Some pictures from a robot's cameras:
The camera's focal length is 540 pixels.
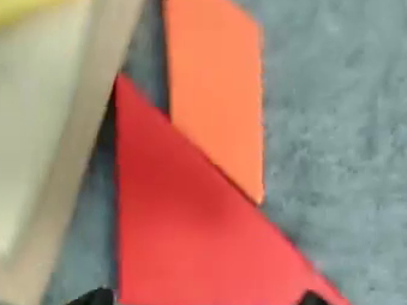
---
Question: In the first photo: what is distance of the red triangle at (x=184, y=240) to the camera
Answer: 156 mm.

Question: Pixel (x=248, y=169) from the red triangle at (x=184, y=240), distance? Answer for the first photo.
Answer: 28 mm.

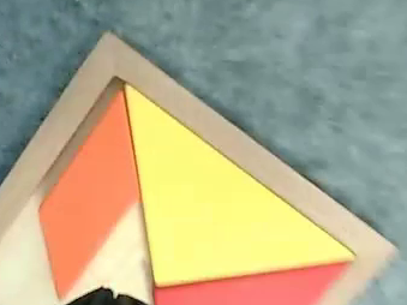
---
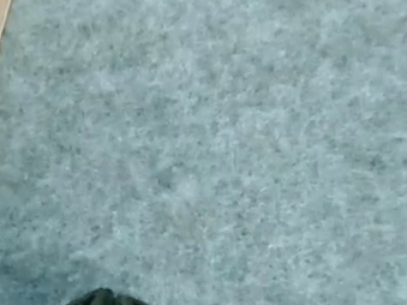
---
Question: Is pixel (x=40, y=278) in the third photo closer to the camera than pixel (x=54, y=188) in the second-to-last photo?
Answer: Yes.

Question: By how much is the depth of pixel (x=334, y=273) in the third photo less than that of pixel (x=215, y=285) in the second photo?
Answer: 32 mm.

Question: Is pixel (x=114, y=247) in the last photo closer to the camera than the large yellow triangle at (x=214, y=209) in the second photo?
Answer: Yes.

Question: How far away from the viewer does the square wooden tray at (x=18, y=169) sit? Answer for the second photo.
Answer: 177 mm.

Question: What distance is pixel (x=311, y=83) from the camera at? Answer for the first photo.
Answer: 164 mm.

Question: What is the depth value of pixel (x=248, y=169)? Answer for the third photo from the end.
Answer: 159 mm.

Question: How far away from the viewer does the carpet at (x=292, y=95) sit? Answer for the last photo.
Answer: 174 mm.

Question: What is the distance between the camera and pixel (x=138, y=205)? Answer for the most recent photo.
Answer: 161 mm.

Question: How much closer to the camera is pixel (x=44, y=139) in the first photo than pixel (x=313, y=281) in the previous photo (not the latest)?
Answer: 29 mm.

